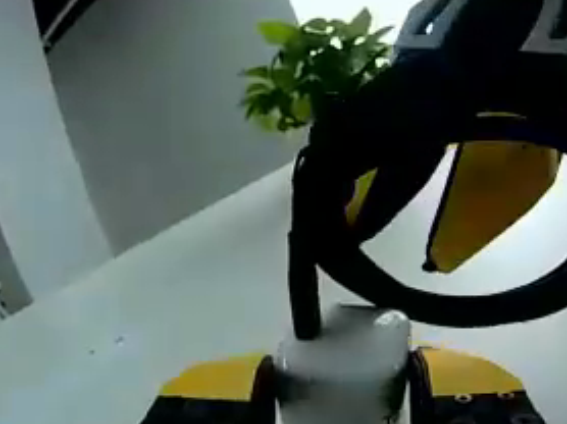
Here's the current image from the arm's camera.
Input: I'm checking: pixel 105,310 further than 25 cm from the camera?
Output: Yep.
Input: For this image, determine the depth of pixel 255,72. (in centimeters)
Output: 87.5
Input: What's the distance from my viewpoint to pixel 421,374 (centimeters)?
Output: 9.7
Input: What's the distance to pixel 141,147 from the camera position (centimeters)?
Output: 320.5
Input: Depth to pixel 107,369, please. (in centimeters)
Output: 35.6
